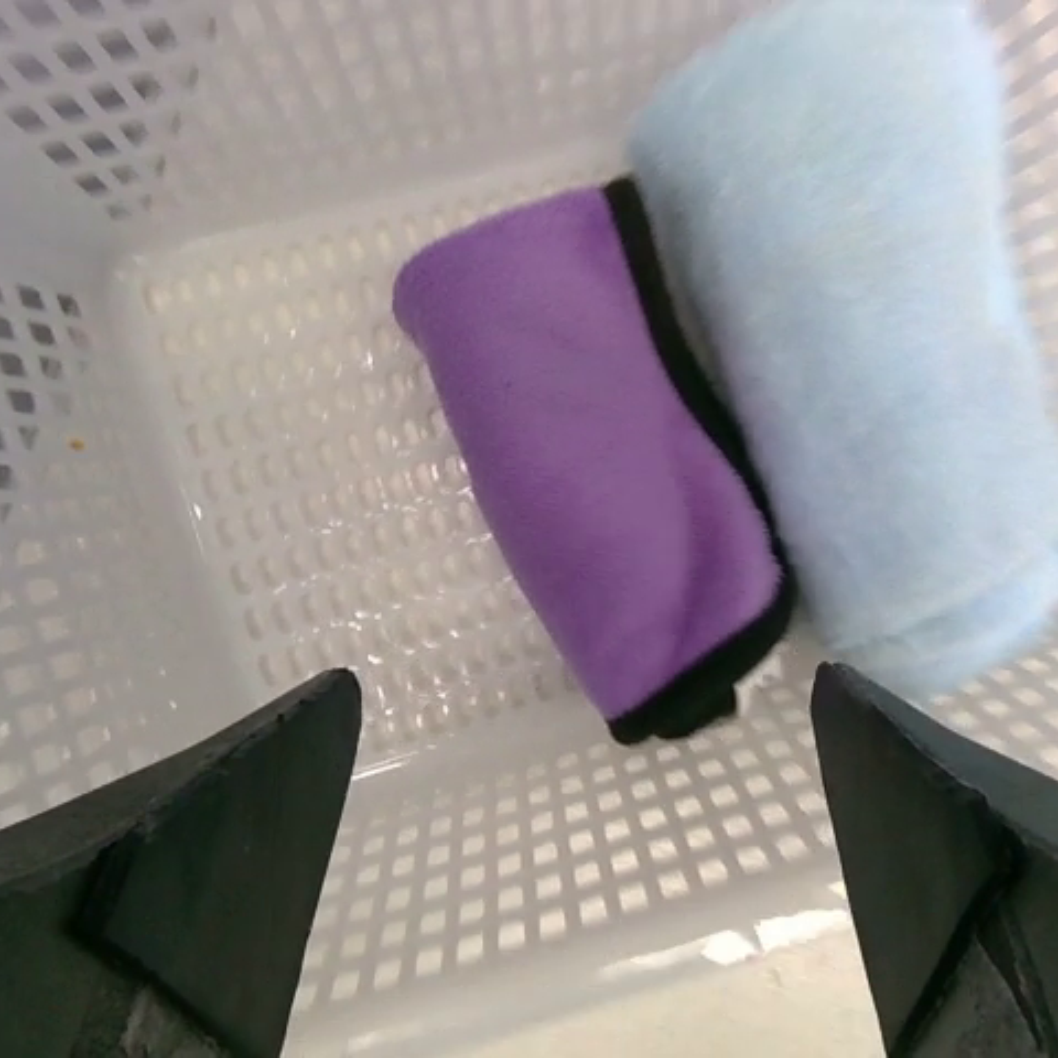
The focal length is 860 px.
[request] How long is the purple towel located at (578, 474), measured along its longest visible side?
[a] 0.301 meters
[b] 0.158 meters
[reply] b
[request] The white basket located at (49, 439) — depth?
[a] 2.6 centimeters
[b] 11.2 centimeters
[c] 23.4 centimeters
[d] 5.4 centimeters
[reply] c
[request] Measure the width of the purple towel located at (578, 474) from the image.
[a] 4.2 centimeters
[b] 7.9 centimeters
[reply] b
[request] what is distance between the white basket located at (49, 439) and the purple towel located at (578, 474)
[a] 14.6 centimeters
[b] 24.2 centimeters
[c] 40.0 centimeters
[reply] a
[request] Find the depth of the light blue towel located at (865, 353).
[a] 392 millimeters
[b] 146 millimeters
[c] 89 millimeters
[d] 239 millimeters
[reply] d
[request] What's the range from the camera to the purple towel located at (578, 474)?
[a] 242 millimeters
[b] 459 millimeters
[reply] a
